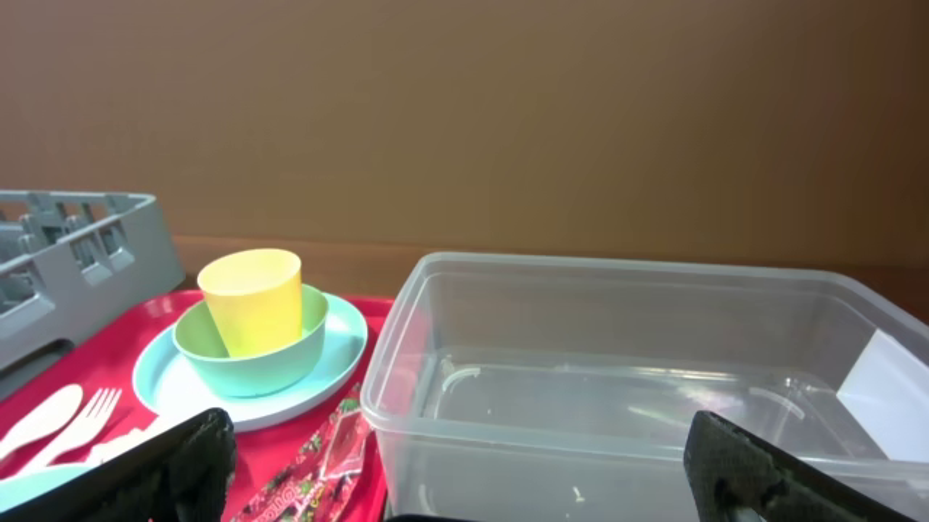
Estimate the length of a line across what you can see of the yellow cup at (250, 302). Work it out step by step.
Real size ≈ 6.7 cm
Edges: (211, 315), (301, 286)
Size in the image = √((301 − 211)² + (315 − 286)²) = 95 px
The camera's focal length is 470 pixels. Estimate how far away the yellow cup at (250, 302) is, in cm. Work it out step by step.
Distance from the camera = focal length × real size ÷ size in the image = 470 × 6.7 ÷ 95 = 33.1 cm
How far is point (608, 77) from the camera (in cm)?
51.7
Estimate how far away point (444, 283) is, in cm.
36.3
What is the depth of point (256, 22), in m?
0.532
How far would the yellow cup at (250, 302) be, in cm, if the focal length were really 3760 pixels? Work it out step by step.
Distance from the camera = focal length × real size ÷ size in the image = 3760 × 6.7 ÷ 95 = 265.2 cm
